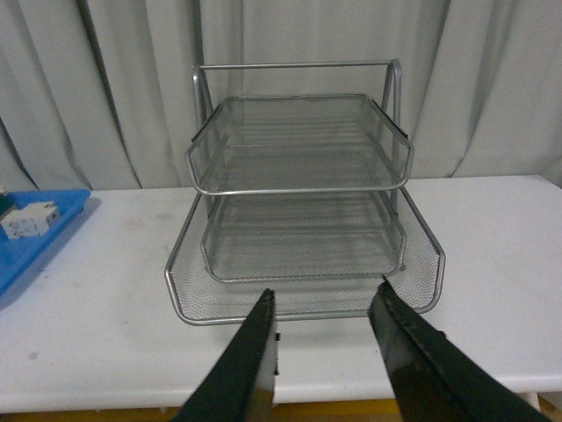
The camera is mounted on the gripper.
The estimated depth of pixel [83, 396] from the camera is 36.5 cm.
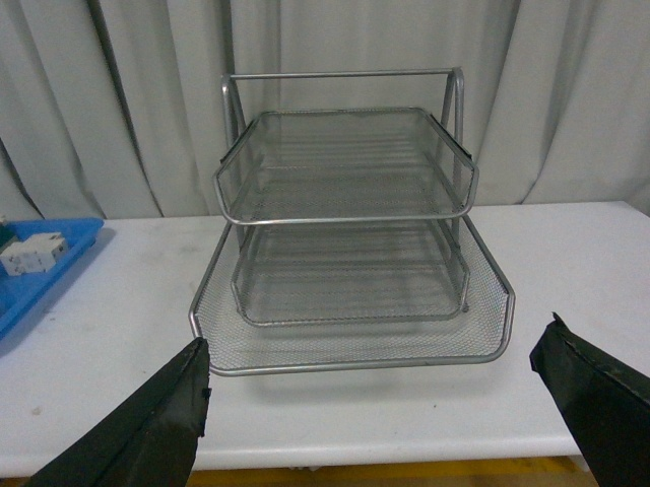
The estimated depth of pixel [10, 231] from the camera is 71.5 cm.
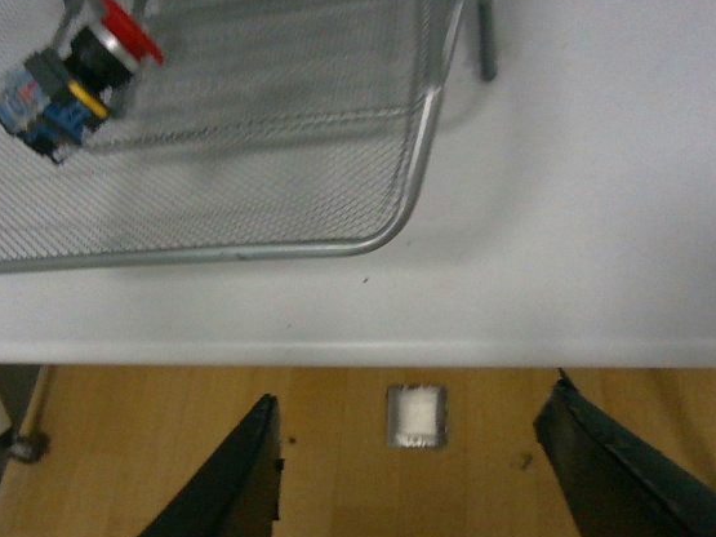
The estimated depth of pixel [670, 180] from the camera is 26.5 cm.
